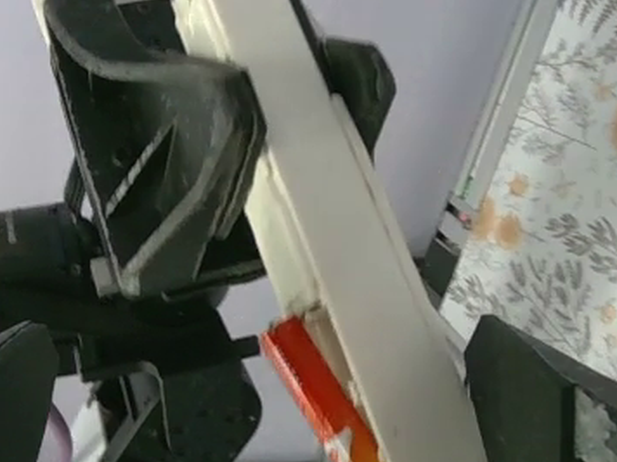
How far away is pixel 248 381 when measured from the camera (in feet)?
1.08

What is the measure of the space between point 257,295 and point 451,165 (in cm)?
22.9

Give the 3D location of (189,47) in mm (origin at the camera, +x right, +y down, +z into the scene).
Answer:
(-30, -46, 186)

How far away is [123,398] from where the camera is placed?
343 mm

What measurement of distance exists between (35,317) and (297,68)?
6.81 inches

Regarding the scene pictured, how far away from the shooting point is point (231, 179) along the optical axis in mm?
160

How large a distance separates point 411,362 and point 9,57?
1.646 feet

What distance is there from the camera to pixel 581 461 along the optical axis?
0.320 ft

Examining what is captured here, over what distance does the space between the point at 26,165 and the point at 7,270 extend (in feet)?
1.15

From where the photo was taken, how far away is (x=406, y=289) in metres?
0.15

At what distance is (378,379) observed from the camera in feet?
0.47

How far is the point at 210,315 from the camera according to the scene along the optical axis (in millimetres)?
329

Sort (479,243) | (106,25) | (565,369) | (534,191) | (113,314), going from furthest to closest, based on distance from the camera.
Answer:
1. (479,243)
2. (534,191)
3. (113,314)
4. (106,25)
5. (565,369)

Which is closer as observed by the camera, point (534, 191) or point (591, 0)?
point (591, 0)

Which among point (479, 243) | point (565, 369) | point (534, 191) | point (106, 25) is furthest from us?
point (479, 243)

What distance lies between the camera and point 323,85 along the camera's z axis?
0.533 ft

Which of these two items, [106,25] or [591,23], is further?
[591,23]

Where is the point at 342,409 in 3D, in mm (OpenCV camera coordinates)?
(7, 37, 156)

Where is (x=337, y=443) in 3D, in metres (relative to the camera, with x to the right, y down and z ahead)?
(0.006, 0.044, 0.155)

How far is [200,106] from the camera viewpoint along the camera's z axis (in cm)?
16.1

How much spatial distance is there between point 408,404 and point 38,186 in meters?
0.53

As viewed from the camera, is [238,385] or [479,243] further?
[479,243]

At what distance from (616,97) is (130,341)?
39.1cm
